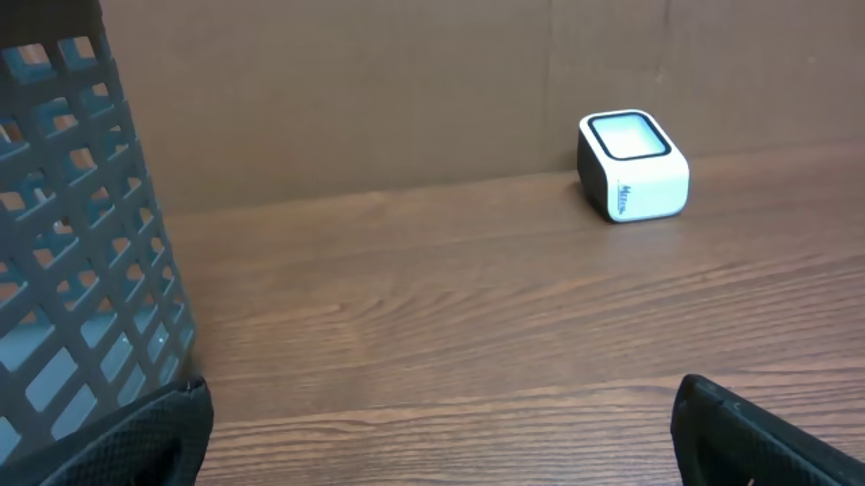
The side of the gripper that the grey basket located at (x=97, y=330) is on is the left.
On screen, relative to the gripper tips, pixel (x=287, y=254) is higher.
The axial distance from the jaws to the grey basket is 11.0 cm.
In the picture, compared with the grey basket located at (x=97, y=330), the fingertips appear lower.
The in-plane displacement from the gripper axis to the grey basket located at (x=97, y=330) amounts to 17.3 cm to the left and 6.6 cm down.
